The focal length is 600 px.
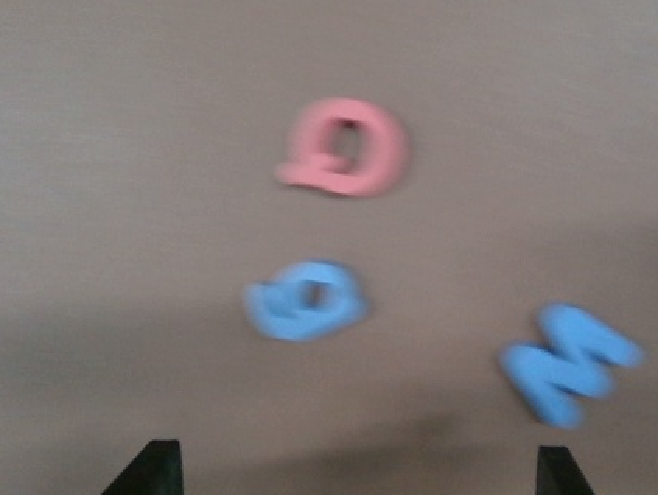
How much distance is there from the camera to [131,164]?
218mm

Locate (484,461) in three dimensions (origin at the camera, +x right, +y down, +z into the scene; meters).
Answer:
(0.056, 0.077, 0.213)

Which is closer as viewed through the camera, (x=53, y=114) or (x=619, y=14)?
(x=619, y=14)

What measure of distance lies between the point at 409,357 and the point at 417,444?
0.106 feet

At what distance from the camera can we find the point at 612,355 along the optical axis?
0.648ft

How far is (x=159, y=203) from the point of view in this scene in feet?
0.716

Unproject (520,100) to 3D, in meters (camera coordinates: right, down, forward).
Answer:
(0.065, -0.050, 0.200)

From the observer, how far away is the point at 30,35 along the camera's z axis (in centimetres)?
21.8

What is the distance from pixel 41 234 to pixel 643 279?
0.212 m

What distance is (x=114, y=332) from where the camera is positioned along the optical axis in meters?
0.224

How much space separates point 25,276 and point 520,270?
175 millimetres

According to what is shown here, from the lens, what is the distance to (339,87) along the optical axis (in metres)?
0.207

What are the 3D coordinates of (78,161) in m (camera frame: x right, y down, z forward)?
(-0.086, -0.030, 0.220)

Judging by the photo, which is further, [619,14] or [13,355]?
[13,355]

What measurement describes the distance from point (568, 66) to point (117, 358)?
189 mm

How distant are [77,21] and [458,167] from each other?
14.0 centimetres

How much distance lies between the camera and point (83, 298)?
0.224 metres

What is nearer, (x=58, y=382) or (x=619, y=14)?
(x=619, y=14)

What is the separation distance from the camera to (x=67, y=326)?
0.226 meters

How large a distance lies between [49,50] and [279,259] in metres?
0.106

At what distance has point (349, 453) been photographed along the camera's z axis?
0.716 ft
